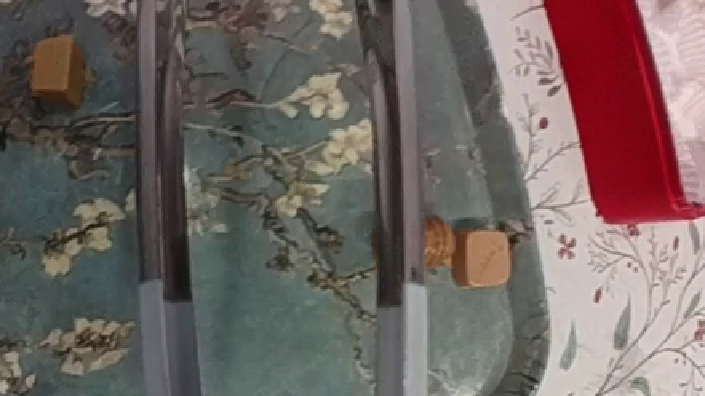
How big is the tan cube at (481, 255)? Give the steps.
Actual span ≈ 2.5 cm
Endpoints: (481, 230), (481, 288)
Apparent span = 288 - 230 = 58 px
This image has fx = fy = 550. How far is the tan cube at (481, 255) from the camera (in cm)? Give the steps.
Depth = focal length * actual span / apparent span = 550 * 2.5 / 58 = 23.7 cm
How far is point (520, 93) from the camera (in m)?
0.249
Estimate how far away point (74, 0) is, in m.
0.186
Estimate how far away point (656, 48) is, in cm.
25.4
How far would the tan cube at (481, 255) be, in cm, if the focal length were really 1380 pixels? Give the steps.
Depth = focal length * actual span / apparent span = 1380 * 2.5 / 58 = 59.5 cm
